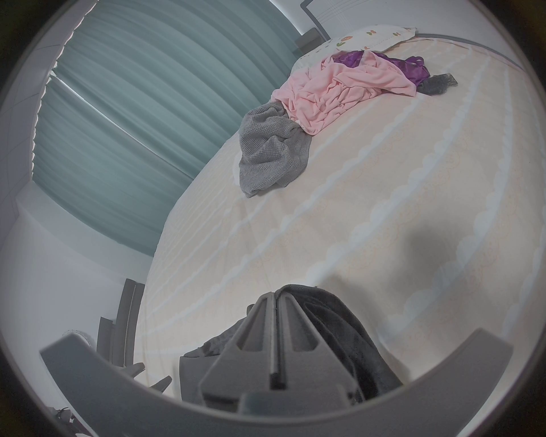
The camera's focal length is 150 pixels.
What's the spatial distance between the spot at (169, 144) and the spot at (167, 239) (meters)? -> 0.964
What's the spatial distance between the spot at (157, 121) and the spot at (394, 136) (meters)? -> 1.591
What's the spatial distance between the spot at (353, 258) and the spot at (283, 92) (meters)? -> 0.322
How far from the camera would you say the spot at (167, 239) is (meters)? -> 0.719
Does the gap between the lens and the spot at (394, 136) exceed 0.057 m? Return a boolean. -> True
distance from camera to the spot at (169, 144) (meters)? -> 1.106
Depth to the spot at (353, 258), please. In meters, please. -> 0.119
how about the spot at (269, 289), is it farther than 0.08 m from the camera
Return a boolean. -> True
